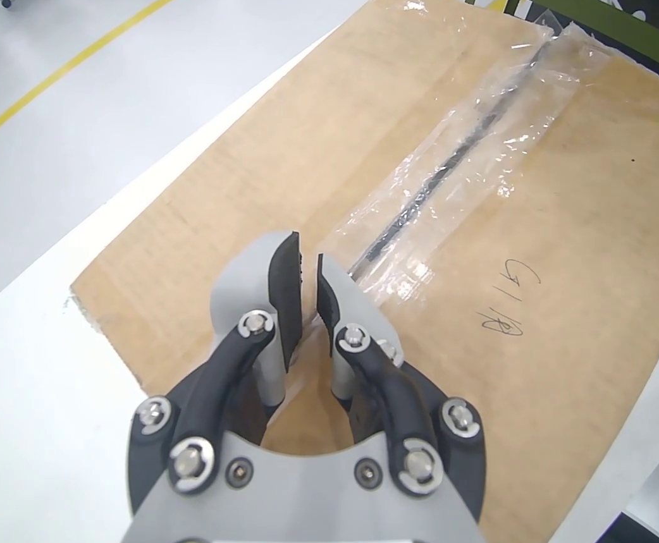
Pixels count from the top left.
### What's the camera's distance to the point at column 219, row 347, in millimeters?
83 millimeters.

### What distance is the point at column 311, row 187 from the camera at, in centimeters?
16.6 centimeters.

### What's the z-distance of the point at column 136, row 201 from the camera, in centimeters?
36.3 centimeters.

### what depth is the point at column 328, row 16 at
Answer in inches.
53.7 inches.

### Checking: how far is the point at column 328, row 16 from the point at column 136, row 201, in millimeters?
1530 millimeters.

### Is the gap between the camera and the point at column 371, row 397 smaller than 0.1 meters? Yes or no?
Yes.

